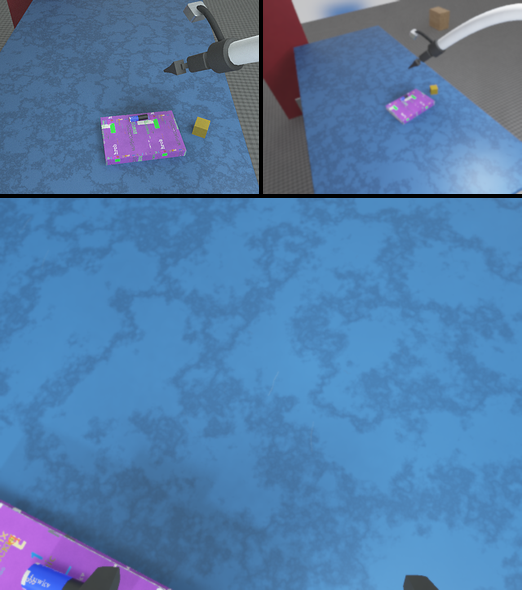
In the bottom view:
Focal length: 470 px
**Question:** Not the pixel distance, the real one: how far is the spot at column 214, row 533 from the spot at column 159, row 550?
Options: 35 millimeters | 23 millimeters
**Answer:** 35 millimeters

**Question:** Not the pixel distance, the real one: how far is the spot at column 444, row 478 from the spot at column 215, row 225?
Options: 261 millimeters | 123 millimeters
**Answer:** 261 millimeters

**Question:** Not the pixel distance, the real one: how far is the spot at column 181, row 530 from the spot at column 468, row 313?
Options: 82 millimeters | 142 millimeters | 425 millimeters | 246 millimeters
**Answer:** 246 millimeters

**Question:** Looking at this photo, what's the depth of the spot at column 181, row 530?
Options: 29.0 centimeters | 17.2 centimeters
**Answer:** 29.0 centimeters

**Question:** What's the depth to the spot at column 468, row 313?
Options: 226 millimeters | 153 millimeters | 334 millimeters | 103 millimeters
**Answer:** 334 millimeters

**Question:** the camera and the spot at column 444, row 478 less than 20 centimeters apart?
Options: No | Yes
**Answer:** No

